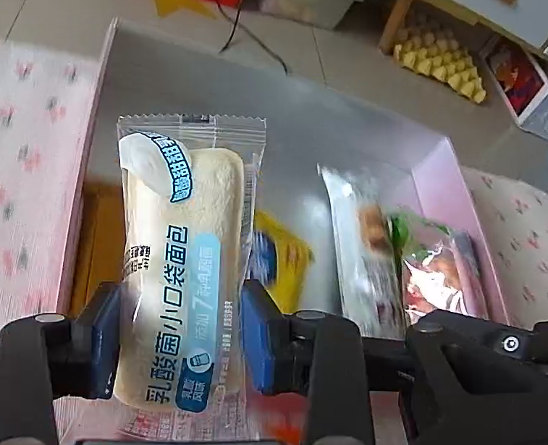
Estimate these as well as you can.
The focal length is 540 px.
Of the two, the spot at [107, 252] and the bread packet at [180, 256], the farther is the spot at [107, 252].
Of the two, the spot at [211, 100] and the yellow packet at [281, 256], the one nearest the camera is the yellow packet at [281, 256].
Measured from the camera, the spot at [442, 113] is 117.6 cm away.
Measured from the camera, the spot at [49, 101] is 28.2 cm away.
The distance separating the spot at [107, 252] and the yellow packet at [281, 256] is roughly 8.5 cm.
